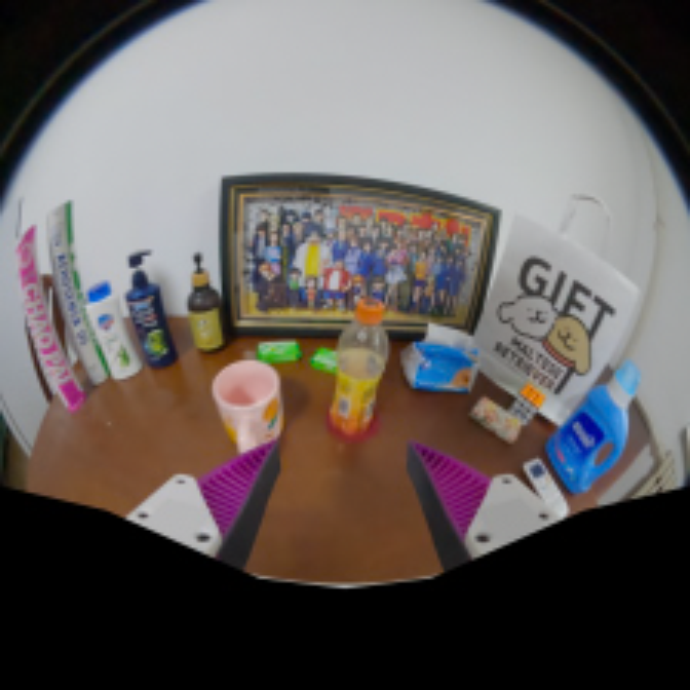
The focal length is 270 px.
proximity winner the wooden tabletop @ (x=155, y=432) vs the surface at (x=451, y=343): The wooden tabletop @ (x=155, y=432)
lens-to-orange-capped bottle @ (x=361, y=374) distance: 32.2 cm
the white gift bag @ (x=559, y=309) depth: 38.3 cm
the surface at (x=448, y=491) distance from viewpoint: 9.4 cm
